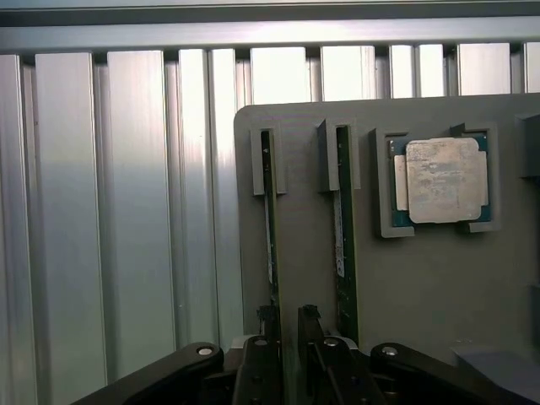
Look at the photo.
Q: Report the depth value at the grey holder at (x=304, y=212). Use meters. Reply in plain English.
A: From the viewpoint of this photo, the grey holder at (x=304, y=212) is 0.18m away.
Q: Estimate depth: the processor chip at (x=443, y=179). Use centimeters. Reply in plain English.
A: In this image, the depth of the processor chip at (x=443, y=179) is roughly 17cm.
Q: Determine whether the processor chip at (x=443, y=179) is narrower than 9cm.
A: Yes
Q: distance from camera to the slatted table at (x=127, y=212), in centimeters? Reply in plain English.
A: From the lens, the slatted table at (x=127, y=212) is about 19cm away.
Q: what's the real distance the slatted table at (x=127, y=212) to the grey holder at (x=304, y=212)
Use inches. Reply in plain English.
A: The distance from the slatted table at (x=127, y=212) to the grey holder at (x=304, y=212) is 4in.
